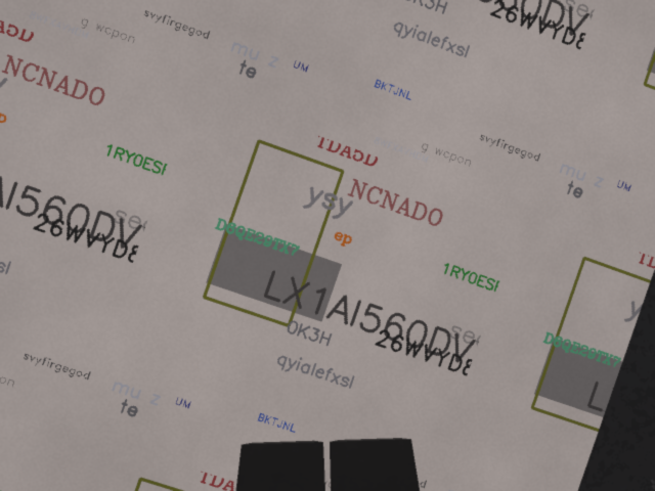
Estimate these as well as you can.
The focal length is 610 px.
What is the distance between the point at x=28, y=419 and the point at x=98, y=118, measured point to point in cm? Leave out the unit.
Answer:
8.5
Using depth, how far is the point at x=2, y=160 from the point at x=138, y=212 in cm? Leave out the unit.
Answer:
3.9
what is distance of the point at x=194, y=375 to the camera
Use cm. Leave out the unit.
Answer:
16.9
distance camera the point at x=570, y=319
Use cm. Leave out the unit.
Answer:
17.6
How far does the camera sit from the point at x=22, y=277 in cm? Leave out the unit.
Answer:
16.5
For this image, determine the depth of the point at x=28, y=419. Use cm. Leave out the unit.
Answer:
16.6
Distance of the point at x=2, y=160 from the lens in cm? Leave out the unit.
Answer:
16.4
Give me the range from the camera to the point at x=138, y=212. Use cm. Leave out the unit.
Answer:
16.7
